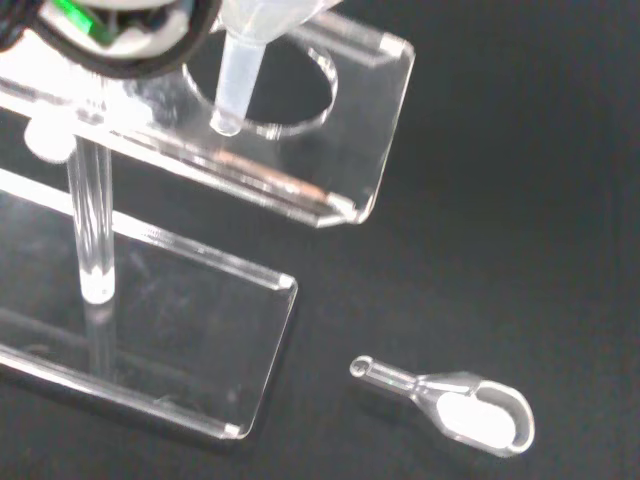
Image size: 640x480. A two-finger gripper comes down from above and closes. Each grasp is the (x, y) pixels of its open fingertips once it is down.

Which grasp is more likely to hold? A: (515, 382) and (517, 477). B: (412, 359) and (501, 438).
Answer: A

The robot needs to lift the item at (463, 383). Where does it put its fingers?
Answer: [[439, 356], [483, 458]]

